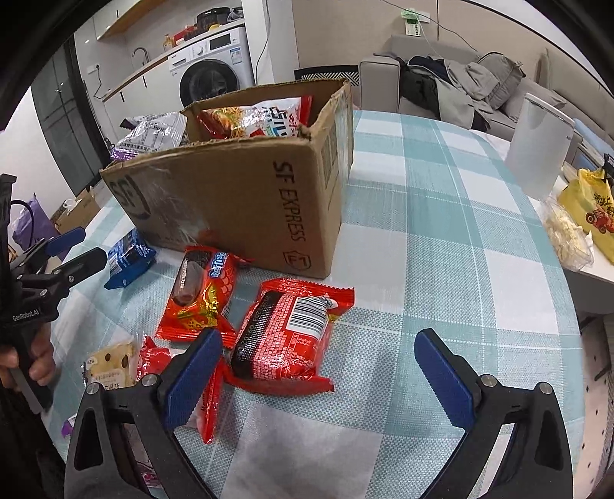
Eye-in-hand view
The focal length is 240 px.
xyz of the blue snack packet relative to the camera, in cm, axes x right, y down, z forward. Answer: (-19.0, -0.9, 18.4)
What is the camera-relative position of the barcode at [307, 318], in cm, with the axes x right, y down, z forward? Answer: (-0.6, 3.0, 13.2)
